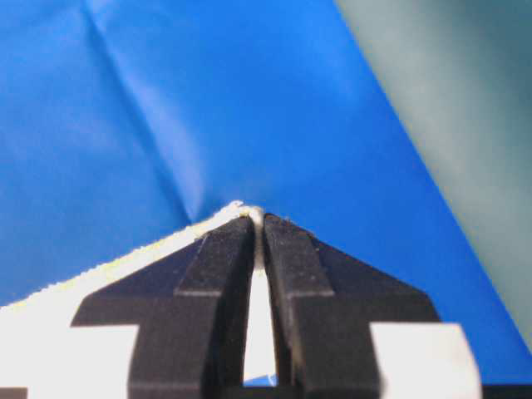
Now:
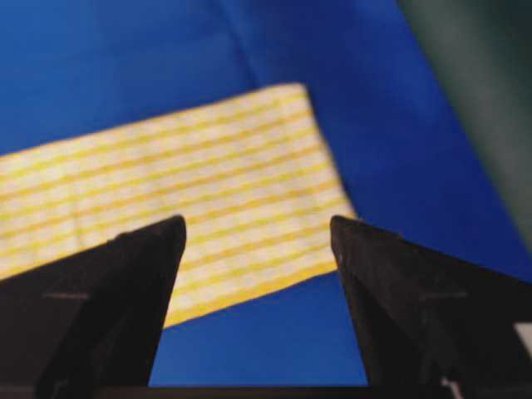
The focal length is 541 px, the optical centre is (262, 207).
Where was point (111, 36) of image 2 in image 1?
out of view
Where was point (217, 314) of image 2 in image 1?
out of view
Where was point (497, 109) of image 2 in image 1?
[422, 79]
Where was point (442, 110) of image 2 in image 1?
[355, 84]
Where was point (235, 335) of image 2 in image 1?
out of view
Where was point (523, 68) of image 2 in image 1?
[451, 19]
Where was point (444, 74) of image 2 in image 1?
[353, 35]
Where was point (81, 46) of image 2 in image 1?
out of view
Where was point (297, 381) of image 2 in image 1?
out of view
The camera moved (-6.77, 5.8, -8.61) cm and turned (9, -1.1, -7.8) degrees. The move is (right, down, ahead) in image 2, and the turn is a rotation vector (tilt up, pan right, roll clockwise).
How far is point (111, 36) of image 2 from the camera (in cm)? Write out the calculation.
Match in image 1: out of view, so can't triangulate
Depth ≈ 40.0 cm
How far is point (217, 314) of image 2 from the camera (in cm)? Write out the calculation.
Match in image 1: out of view, so can't triangulate
Depth ≈ 32.4 cm
